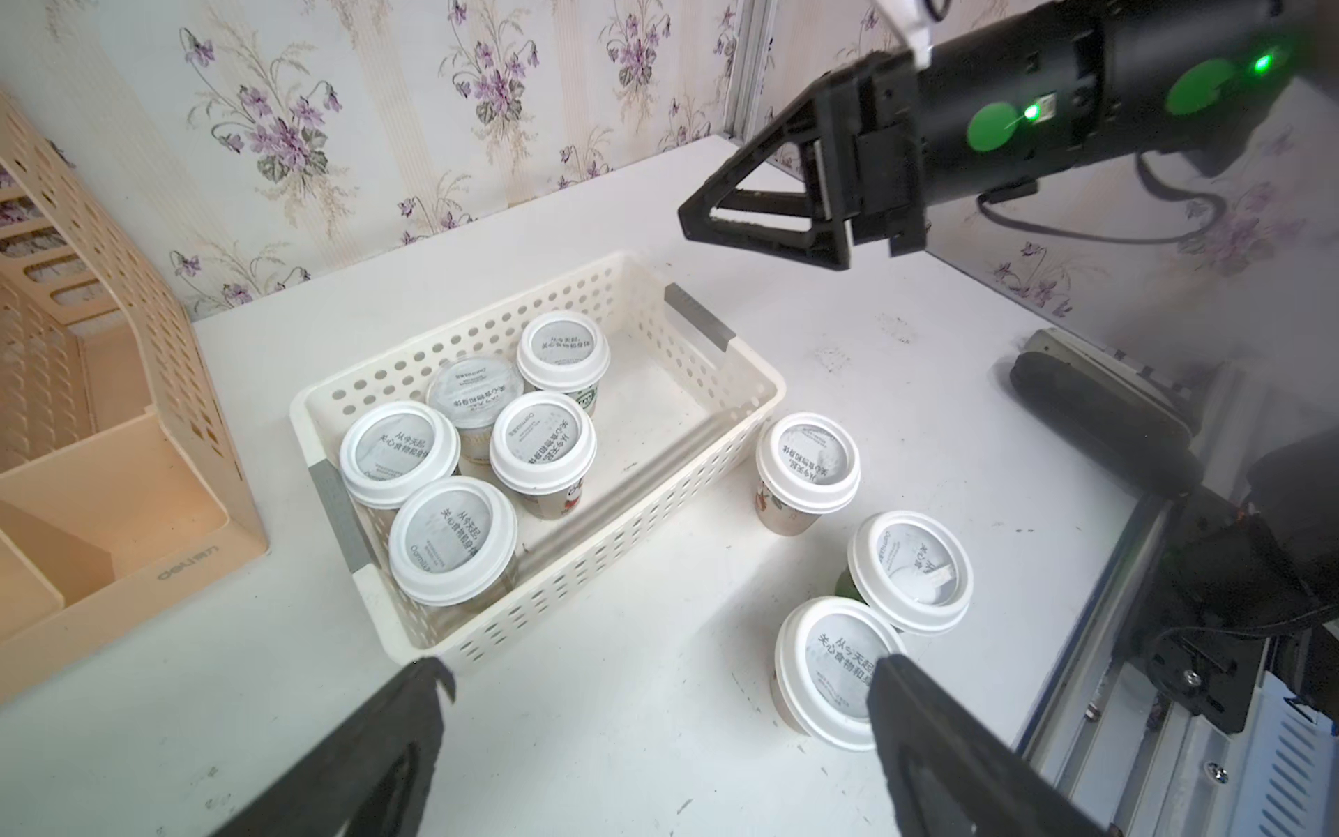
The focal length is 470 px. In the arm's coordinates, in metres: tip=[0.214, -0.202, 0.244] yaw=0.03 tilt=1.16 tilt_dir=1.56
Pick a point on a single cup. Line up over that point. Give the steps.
Single cup: pixel (807, 463)
Spot straight below the gripper: (631, 777)
Offset right in the picture ≈ 0.119 m
Offset up in the picture ≈ 0.168 m
Picture right, in the arm's axes = (cos(yaw), sin(yaw)) = (cos(0.03), sin(0.03)) = (1.000, 0.030)
Picture up, in the arm's axes = (-sin(yaw), cos(yaw)) = (-0.030, 1.000)
Move = offset right · picture right + offset up · picture up = 0.119 · (1.000, 0.030) + 0.168 · (-0.030, 1.000) = (0.114, 0.172) m
Goal = tip + move = (0.214, -0.202) + (0.114, 0.172) = (0.328, -0.030) m
Distance to move = √(0.114² + 0.172²) = 0.206 m
Lined up before moving (within 0.02 m)? 0.206 ≥ 0.02, so no
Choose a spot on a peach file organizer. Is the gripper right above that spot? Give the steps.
Peach file organizer: pixel (108, 435)
Spot straight below the gripper: (631, 777)
Offset right in the picture ≈ -0.319 m
Offset up in the picture ≈ 0.148 m
Picture right, in the arm's axes = (cos(yaw), sin(yaw)) = (cos(0.03), sin(0.03)) = (1.000, 0.030)
Picture up, in the arm's axes = (-sin(yaw), cos(yaw)) = (-0.030, 1.000)
Move = offset right · picture right + offset up · picture up = -0.319 · (1.000, 0.030) + 0.148 · (-0.030, 1.000) = (-0.323, 0.138) m
Goal = tip + move = (0.214, -0.202) + (-0.323, 0.138) = (-0.109, -0.064) m
Distance to move = √((-0.323)² + 0.138²) = 0.351 m
Lined up (within 0.02 m)? 0.351 ≥ 0.02, so no
